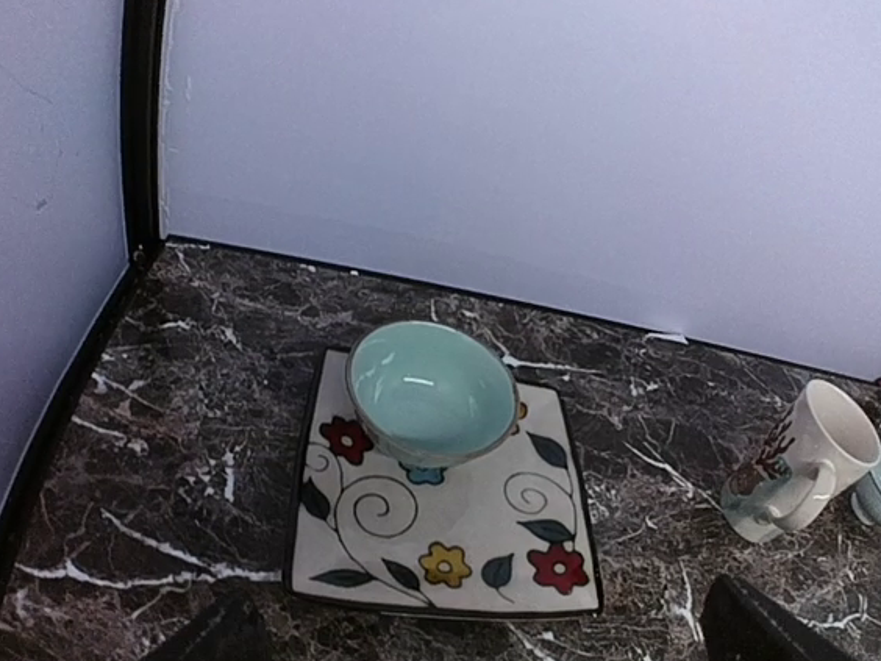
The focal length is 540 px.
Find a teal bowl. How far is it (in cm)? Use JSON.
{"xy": [433, 396], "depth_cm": 38.7}
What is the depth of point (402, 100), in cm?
44.9
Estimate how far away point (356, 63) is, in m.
0.420
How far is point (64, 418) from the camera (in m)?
0.306
